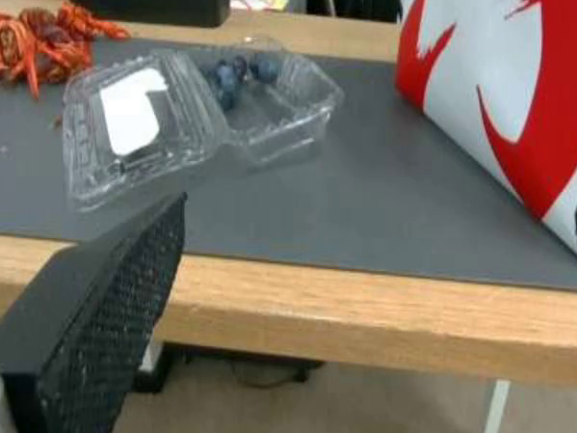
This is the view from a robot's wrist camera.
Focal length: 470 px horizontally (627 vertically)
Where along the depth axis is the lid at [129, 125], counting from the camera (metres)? Maybe 0.374 meters.
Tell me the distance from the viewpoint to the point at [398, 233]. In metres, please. 0.311 meters.
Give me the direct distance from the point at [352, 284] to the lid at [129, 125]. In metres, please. Best guess: 0.205 meters.
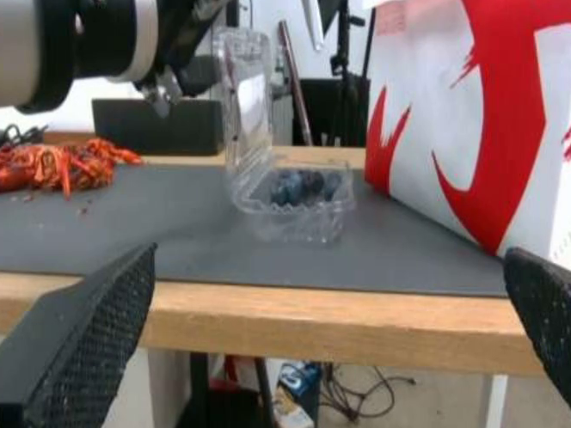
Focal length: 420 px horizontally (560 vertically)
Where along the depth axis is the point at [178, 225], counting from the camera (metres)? Maybe 0.405 meters.
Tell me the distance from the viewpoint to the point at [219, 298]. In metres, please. 0.278 meters.
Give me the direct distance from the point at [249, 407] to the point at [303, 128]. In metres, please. Best guess: 1.656 meters.
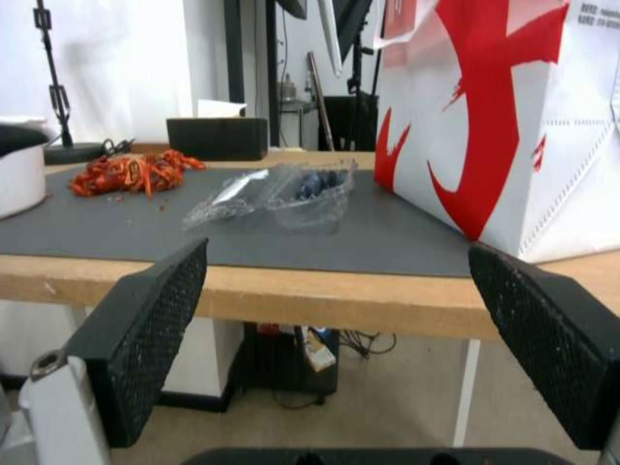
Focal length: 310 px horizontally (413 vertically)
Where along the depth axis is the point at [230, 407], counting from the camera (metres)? Maybe 1.198 meters.
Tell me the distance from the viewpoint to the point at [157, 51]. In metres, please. 0.843 meters.
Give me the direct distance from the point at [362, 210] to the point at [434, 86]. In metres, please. Best guess: 0.143 meters.
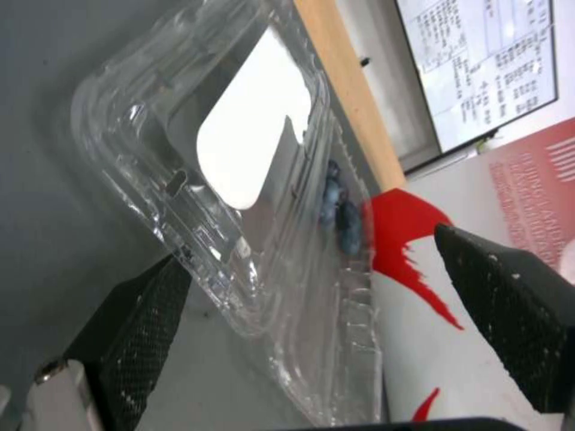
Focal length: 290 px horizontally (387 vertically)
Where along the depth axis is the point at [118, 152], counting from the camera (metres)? Maybe 0.122 meters.
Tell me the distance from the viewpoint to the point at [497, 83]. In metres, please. 2.410 meters.
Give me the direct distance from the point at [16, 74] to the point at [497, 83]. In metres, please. Best guess: 3.063 meters.
